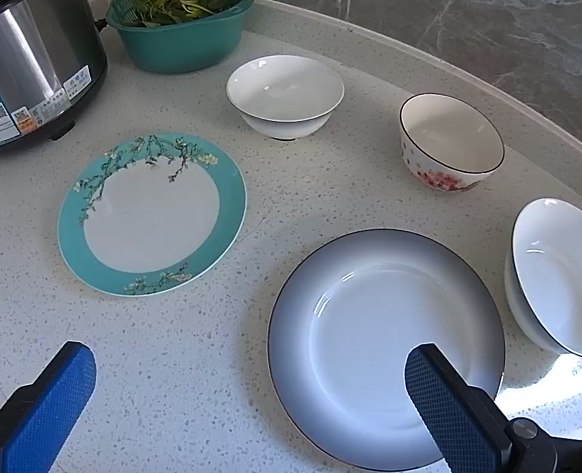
Prompt: Could you estimate how far the teal basin at (183, 30) is from the camera in centimeters? No need to be exact.
Response: 46

Prompt: Work out how far point (89, 233) is from the camera's viewpoint. Give it in centimeters. No need to be exact.
Response: 38

Prompt: distance camera point (293, 231)
Give it in centimeters. No need to be exact.
Response: 40

Prompt: is the cooker at (7, 52) closer than 60 centimetres to the camera
Response: Yes

